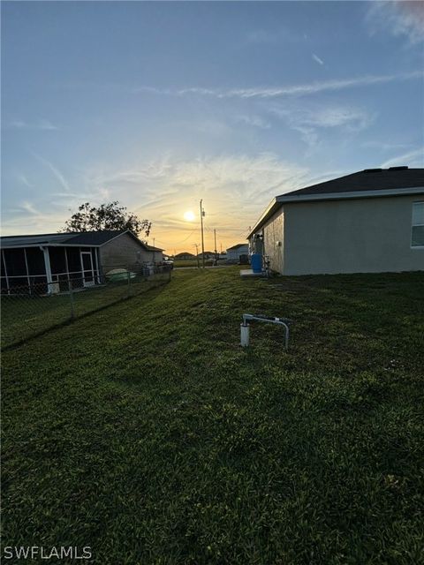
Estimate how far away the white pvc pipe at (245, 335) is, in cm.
377.5
